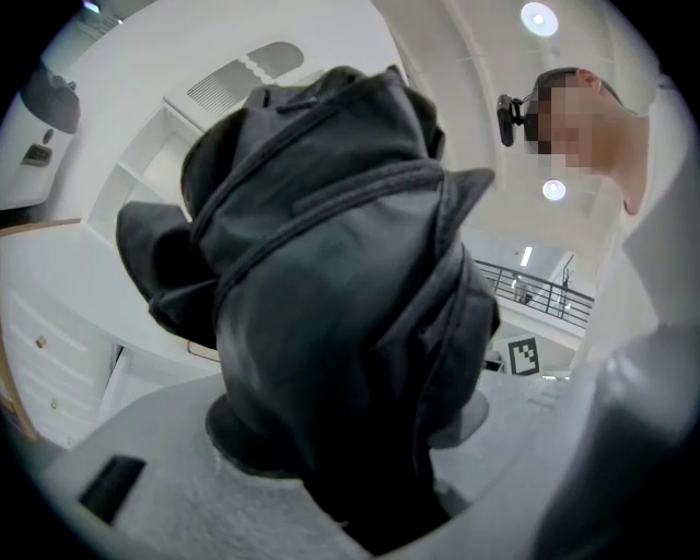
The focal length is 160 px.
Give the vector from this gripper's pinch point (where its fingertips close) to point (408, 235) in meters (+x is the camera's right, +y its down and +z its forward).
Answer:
(0.020, -0.073, -0.035)

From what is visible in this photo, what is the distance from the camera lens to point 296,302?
2.95 inches

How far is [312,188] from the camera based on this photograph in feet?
0.269

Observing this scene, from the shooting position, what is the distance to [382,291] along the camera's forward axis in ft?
0.241

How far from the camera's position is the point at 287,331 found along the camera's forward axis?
0.075 metres

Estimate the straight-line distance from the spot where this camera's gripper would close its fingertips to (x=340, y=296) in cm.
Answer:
6.0

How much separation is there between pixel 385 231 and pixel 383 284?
25 millimetres

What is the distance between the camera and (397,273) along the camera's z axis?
0.245ft

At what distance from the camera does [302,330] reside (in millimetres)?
74

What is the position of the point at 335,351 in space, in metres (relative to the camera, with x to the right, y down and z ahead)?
(-0.007, 0.035, 0.074)

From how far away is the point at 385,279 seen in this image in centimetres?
7.4

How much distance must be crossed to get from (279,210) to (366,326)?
7.6 cm

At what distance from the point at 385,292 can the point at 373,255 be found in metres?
0.018

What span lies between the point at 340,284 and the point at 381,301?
0.065ft

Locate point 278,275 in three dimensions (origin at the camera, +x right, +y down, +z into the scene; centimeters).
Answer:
(-3.5, -0.1, 7.7)

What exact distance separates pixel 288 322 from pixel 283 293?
0.55 inches

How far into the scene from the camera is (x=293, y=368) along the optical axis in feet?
0.242

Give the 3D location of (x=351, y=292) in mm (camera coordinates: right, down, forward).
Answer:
(1, 7, 72)

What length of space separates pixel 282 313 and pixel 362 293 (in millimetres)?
40

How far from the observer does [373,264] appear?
7.3 cm
